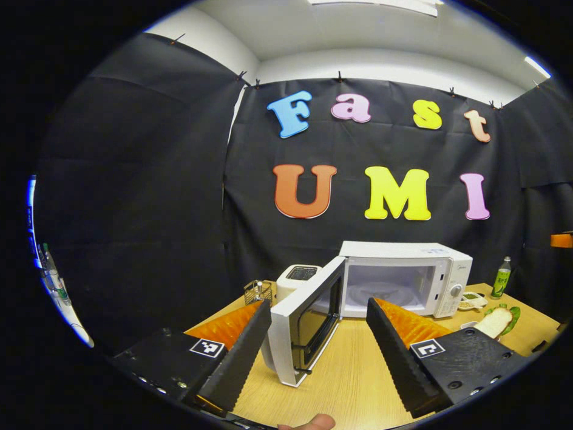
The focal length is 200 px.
1. Along the viewing direction, how far away is the point at (181, 286)?
74.3 cm.
2. Along the viewing direction, how far away is the point at (471, 160)?
61.4 cm.
3. Along the viewing direction, how far away is the point at (193, 269)?
81.4 cm.
4. Along the viewing direction, how far away is the point at (457, 296)?
34.6 cm.
5. Along the viewing direction, how far away is the point at (315, 238)?
87.3 cm.
6. Along the viewing direction, how far away is the point at (322, 262)?
85.7 cm.
7. Give the depth of the point at (361, 129) relative to the camera.
82.6 cm.
